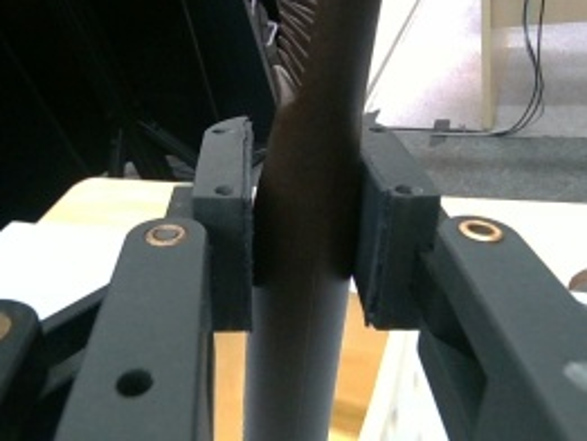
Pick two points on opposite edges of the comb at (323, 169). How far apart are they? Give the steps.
True size ~ 1.7 cm
Edges: (266, 163), (358, 174)
Size in the image = sqrt((358 - 266)**2 + (174 - 163)**2) = 93 px
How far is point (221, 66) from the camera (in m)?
1.415
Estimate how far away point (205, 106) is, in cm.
144.7
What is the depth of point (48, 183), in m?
1.342
